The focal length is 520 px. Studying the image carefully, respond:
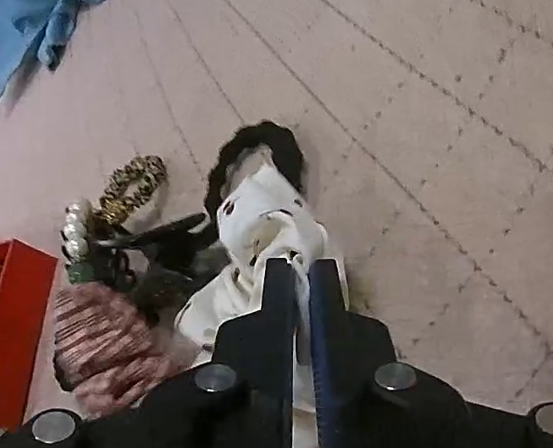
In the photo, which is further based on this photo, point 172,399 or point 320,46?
point 320,46

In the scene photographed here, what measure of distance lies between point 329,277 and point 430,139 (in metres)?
0.077

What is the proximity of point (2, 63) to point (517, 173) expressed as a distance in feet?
2.205

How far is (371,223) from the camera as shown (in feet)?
0.550

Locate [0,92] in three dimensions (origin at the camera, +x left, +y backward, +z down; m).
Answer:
(0.357, -0.584, -0.156)

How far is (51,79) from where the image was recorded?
51.5cm

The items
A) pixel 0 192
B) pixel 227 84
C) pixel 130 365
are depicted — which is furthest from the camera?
pixel 0 192

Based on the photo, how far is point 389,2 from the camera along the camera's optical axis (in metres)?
0.193

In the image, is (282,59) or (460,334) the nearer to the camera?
(460,334)

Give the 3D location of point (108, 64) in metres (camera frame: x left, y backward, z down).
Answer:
(0.141, -0.402, -0.129)

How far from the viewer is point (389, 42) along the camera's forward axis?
18.7 cm

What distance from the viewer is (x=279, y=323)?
95 mm

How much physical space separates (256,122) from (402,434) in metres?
0.182

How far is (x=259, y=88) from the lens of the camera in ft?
0.775

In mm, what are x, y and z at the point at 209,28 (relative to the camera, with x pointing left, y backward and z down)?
(41, -296, -117)

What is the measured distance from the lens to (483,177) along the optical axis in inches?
5.63

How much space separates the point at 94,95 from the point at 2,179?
0.658 feet

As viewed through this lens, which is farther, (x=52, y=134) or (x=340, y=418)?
(x=52, y=134)

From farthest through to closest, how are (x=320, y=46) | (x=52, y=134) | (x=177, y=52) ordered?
(x=52, y=134)
(x=177, y=52)
(x=320, y=46)

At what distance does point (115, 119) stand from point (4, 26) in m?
0.429

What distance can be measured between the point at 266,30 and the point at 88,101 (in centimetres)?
21.4

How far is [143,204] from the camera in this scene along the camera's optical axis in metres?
0.272

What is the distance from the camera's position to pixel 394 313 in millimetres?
151
